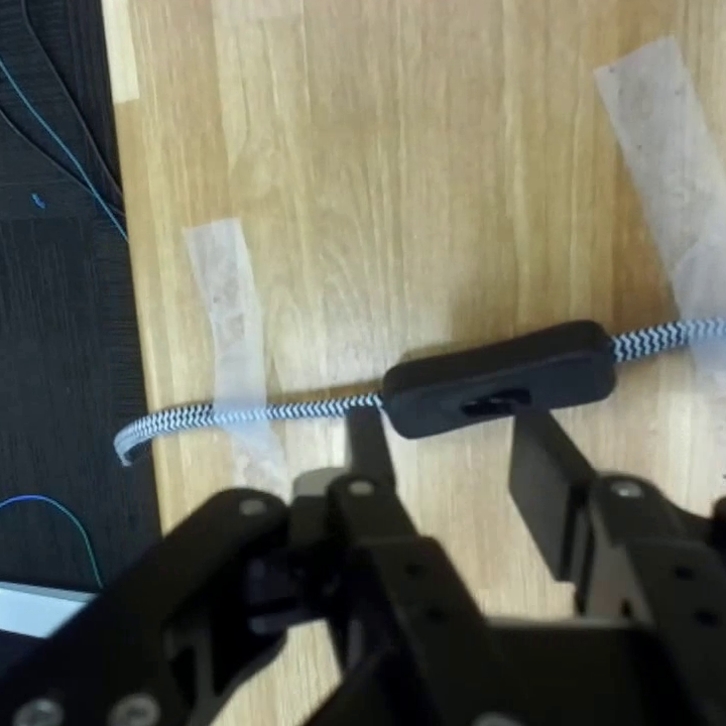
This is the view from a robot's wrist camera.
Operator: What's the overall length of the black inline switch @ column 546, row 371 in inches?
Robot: Somewhere around 2.2 inches.
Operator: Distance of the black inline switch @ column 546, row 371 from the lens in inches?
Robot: The camera is 6.9 inches from the black inline switch @ column 546, row 371.
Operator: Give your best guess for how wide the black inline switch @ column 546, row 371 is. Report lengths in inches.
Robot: Somewhere near 0.7 inches.
